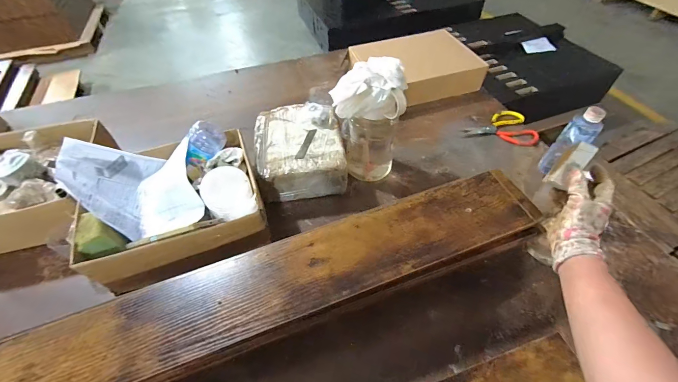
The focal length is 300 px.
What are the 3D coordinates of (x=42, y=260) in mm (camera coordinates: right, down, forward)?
(-603, 141, 606)

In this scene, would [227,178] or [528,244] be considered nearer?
[227,178]

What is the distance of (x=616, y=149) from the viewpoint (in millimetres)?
1482

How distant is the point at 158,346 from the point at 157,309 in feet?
0.174

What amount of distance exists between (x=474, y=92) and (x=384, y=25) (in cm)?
178.0

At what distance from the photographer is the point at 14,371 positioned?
38.9 centimetres

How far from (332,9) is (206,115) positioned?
1768 mm

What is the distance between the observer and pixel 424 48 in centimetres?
94.4

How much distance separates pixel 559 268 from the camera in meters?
0.406

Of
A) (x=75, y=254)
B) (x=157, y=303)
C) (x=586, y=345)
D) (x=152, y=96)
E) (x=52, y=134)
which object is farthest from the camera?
(x=152, y=96)

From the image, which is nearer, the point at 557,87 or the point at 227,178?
the point at 227,178

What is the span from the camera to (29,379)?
1.261ft

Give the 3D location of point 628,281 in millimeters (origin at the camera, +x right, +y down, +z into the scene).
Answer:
(553, 173, 569)

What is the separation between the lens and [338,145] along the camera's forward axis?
672 mm

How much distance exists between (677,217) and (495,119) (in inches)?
39.45

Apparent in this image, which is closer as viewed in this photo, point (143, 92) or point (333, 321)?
point (333, 321)

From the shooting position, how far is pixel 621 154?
4.756 feet

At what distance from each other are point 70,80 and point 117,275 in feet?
8.044

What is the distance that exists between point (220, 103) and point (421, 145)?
61.8cm

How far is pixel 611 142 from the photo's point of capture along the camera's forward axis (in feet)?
5.081

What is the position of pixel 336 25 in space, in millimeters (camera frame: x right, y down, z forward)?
(-17, -1246, 2239)

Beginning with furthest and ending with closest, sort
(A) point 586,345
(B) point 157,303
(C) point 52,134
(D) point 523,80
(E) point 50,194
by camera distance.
(D) point 523,80 → (C) point 52,134 → (E) point 50,194 → (B) point 157,303 → (A) point 586,345

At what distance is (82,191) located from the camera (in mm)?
510
